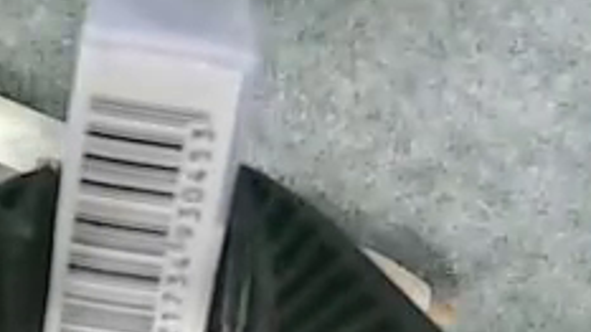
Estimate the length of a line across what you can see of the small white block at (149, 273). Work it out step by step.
True size ~ 1.7 cm
Endpoints: (55, 258), (210, 283)
Size in pixels = sqrt((210 - 55)**2 + (283 - 258)**2) = 157 px
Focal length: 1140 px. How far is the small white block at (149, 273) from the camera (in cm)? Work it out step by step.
Distance from the camera = focal length * true size / size in pixels = 1140 * 1.7 / 157 = 12.3 cm
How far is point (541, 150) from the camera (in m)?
0.196
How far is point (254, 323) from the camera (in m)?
0.111
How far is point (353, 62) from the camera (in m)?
0.191
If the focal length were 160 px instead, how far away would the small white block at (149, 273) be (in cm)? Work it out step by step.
Distance from the camera = focal length * true size / size in pixels = 160 * 1.7 / 157 = 1.7 cm
